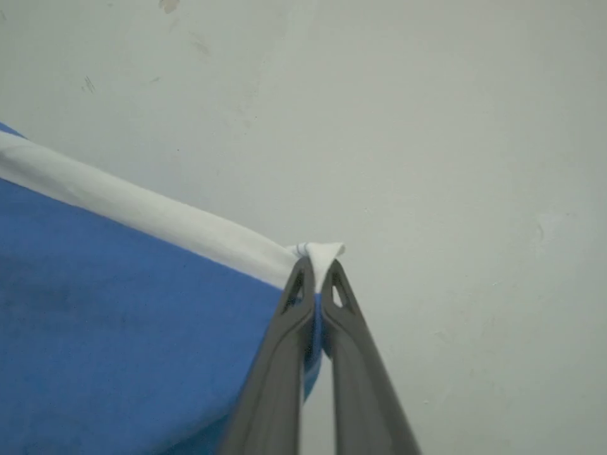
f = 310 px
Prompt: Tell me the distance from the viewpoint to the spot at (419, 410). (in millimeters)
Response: 259 millimeters

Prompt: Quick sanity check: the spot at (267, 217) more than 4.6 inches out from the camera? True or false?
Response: True

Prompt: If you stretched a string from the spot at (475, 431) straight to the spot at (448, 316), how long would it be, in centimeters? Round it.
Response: 10 centimeters

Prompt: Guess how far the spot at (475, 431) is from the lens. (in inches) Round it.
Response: 10 inches

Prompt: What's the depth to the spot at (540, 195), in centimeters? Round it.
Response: 26 centimeters

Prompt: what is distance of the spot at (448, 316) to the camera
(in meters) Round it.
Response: 0.27 meters

